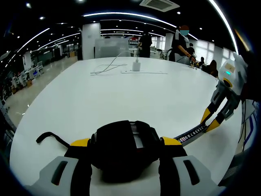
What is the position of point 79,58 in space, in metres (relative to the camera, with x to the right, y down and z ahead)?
(-2.763, -2.260, 3.906)

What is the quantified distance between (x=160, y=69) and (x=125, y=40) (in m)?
0.715

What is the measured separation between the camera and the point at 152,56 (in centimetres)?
319.2

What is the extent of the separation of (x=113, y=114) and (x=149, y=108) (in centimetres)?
9.7

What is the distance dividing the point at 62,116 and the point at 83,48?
4781 millimetres

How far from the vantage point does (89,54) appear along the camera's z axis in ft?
12.613

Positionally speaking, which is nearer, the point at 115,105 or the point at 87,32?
the point at 115,105

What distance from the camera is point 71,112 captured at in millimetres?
199

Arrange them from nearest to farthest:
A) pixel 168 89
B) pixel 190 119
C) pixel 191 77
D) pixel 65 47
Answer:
pixel 190 119 → pixel 168 89 → pixel 191 77 → pixel 65 47

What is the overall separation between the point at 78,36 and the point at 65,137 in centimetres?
565.2

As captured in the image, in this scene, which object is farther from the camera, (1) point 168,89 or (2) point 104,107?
(1) point 168,89

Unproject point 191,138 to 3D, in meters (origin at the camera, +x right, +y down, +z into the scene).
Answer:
(0.135, 0.083, 0.133)

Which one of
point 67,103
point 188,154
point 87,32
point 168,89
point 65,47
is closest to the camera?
point 188,154

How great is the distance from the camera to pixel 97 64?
24.72 inches

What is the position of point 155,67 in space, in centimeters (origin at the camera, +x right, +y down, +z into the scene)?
(21.2, -24.9, 62.4)

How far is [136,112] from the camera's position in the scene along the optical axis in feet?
0.716

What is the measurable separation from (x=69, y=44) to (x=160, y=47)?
606.1cm

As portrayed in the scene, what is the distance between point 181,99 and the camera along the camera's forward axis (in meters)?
0.277

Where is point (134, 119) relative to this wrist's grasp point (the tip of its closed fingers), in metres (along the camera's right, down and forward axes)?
(0.011, -0.011, 0.085)

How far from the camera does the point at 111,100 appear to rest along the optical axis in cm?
25.4

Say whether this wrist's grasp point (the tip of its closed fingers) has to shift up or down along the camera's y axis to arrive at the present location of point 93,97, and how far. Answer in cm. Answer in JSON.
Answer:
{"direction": "up", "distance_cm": 6.6}

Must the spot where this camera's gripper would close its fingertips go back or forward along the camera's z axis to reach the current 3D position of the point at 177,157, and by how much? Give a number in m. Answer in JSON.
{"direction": "back", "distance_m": 0.059}

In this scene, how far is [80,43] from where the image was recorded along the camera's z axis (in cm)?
344.3

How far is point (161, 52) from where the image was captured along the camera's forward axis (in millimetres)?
4580

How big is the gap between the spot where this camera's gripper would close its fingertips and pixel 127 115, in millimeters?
98

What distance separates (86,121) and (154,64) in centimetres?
75.1

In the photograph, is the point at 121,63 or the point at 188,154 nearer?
the point at 188,154
